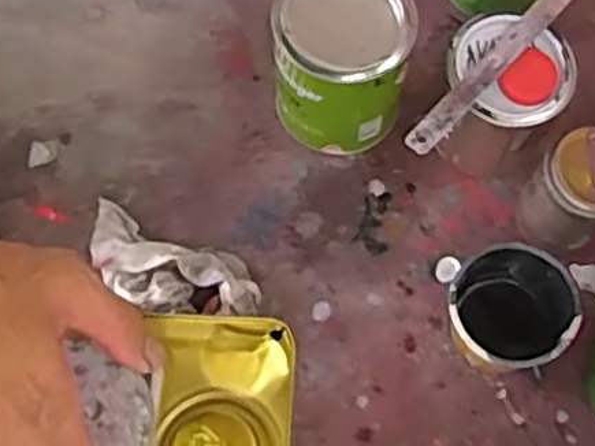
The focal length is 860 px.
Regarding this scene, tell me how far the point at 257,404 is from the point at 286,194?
32.0 cm

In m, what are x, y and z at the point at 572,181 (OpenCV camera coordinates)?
(0.211, -0.032, 0.645)

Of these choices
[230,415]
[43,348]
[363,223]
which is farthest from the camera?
[363,223]

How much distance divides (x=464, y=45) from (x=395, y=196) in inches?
5.73

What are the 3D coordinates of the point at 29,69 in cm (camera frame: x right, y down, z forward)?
(-23.5, -13.6, 78.0)

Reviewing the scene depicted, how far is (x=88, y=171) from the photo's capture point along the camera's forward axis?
2.455 feet

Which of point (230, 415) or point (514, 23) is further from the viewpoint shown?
point (514, 23)

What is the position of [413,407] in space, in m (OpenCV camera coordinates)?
(0.093, 0.146, 0.687)

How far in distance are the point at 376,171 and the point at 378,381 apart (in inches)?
7.05

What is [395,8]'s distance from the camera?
65.1cm

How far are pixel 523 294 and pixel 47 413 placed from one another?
439 millimetres

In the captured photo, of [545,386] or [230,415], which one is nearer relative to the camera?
[230,415]

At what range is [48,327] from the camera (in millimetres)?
383

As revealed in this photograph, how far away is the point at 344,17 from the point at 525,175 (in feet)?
0.714

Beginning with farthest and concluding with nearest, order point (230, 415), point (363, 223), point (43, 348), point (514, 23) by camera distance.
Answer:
point (363, 223) → point (514, 23) → point (230, 415) → point (43, 348)

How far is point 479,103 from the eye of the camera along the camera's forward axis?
644 millimetres

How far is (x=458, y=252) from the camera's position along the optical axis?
0.709 m

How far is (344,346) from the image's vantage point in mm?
706

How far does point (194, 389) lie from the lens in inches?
17.57

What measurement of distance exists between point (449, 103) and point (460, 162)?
4.28 inches

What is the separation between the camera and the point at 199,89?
77.2 centimetres

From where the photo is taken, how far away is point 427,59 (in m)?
0.779

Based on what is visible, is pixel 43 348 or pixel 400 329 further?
pixel 400 329
